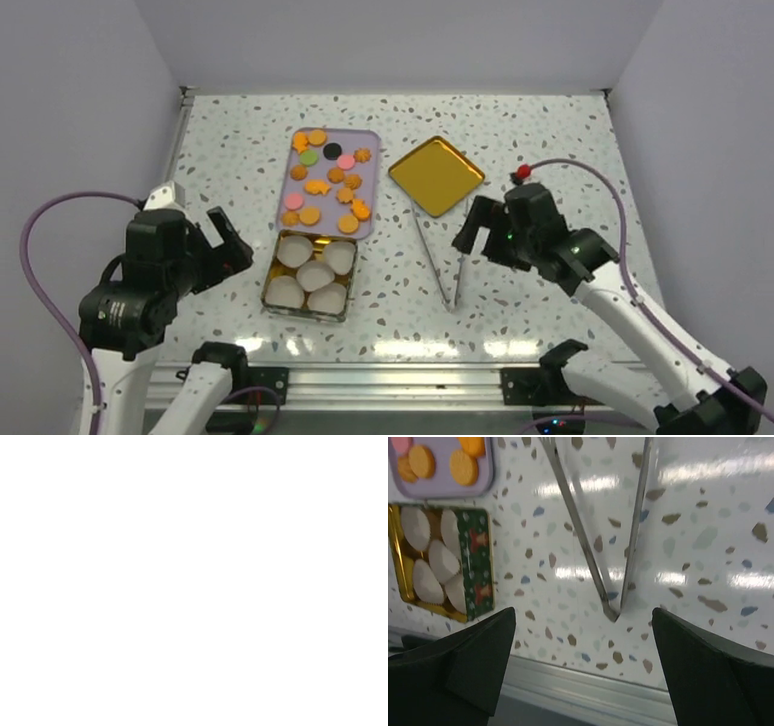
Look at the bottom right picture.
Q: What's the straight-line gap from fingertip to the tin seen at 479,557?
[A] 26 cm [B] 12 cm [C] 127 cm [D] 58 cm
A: A
